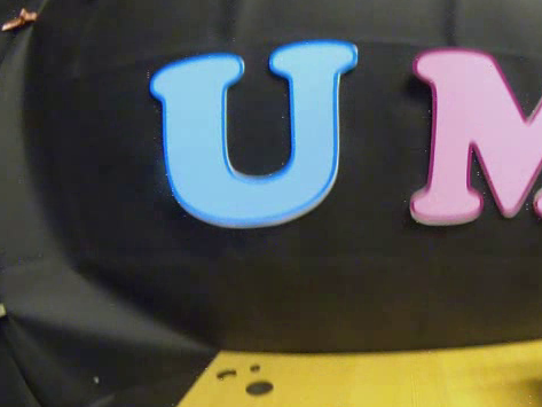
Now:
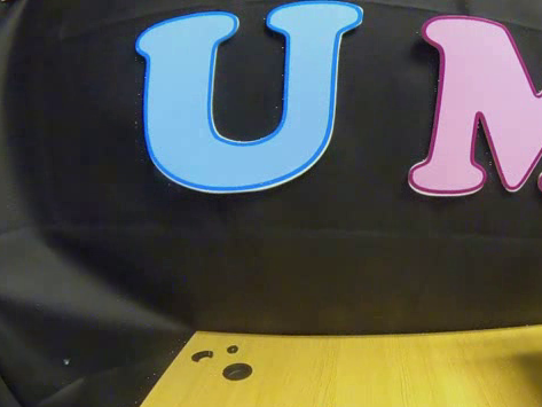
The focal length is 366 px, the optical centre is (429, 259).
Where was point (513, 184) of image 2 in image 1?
[510, 208]
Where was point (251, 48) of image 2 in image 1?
[257, 90]
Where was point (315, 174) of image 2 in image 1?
[324, 206]
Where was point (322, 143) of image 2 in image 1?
[329, 179]
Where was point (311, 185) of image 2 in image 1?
[320, 215]
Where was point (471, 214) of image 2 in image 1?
[471, 238]
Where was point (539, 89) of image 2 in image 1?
[528, 116]
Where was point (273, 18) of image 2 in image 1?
[275, 61]
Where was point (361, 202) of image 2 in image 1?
[368, 230]
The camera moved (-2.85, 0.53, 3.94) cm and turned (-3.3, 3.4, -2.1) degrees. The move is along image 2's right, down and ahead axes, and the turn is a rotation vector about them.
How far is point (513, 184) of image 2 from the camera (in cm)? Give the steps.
Same point in image 1: (510, 208)
Lens distortion: too large to triangulate
Depth by eye: about 54.3 cm
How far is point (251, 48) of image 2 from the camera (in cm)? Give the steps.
Same point in image 1: (257, 90)
Lens distortion: too large to triangulate
Depth by eye: about 37.2 cm
